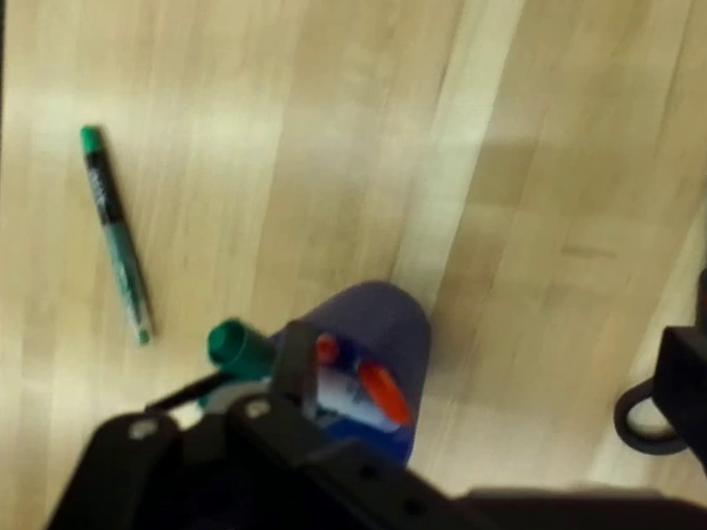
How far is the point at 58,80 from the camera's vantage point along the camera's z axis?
373 mm

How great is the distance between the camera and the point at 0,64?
1.664 m

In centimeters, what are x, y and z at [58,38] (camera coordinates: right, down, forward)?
(-16.8, -13.0, 36.6)

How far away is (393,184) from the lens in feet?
1.103

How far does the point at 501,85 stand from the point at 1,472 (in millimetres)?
450

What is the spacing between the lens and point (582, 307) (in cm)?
32.3

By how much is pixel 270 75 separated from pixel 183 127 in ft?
0.201

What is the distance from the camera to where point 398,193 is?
0.336m

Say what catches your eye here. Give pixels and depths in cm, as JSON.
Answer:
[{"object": "greenish pen", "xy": [115, 234], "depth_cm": 38.3}]

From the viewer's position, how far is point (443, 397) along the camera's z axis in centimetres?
36.1

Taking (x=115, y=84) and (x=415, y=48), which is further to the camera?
(x=115, y=84)

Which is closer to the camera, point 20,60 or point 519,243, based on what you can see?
point 519,243

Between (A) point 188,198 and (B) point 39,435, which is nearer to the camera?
(A) point 188,198

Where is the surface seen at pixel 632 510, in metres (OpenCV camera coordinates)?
(0.041, 0.036, 0.089)

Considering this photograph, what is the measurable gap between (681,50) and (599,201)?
76mm

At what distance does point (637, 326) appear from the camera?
12.49 inches

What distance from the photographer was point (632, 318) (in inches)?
12.47

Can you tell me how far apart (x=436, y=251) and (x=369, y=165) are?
5.9 cm
